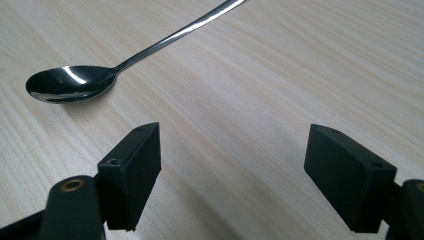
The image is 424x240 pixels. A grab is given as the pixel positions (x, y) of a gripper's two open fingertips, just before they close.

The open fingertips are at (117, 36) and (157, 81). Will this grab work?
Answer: No

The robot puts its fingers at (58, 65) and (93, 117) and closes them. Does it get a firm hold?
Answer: Yes

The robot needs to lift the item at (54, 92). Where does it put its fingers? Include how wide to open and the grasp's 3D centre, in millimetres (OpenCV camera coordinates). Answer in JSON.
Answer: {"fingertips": [[62, 62], [97, 116]], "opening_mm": 56, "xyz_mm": [-91, -22, 148]}

